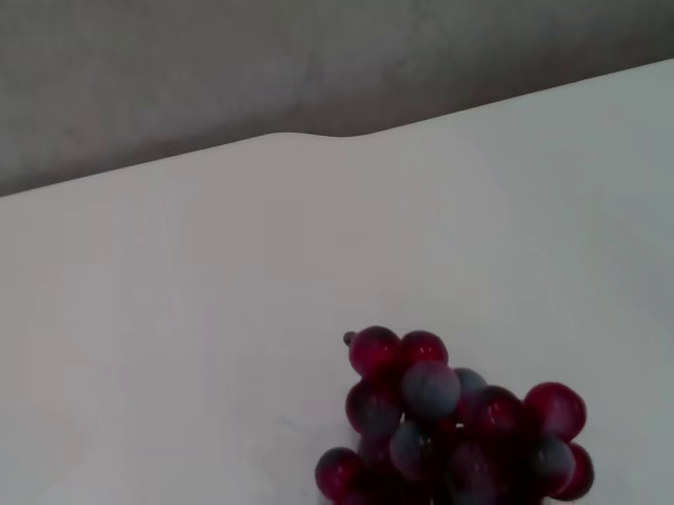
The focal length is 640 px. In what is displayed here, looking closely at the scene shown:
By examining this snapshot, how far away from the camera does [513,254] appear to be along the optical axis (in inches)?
12.75

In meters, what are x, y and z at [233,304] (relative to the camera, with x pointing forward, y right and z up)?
(0.316, -0.048, -0.024)

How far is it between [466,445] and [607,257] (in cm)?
17.2

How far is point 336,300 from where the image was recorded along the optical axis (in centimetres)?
31.2

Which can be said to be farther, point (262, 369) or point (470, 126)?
point (470, 126)

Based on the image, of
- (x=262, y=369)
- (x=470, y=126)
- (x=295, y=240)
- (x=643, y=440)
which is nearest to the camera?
(x=643, y=440)

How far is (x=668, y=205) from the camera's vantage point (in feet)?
1.107

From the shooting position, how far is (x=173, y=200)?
37.1cm

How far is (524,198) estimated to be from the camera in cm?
35.0

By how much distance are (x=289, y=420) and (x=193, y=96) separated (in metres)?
0.200

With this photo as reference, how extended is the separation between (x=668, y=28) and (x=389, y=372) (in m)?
0.348

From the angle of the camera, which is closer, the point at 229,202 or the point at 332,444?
the point at 332,444

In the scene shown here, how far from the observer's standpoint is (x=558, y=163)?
366mm

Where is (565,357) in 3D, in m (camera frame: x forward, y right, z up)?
(0.281, 0.102, -0.044)

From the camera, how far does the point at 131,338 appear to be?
30.6cm

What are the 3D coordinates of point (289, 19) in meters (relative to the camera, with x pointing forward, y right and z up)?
(0.349, -0.022, 0.128)

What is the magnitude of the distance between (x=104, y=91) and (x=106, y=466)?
20.2 centimetres

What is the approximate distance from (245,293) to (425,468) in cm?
15.5

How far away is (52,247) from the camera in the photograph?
35.2 centimetres

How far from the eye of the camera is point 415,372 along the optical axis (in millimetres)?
201

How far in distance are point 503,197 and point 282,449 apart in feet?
0.599

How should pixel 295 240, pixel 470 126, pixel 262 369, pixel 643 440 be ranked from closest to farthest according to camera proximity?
pixel 643 440 < pixel 262 369 < pixel 295 240 < pixel 470 126
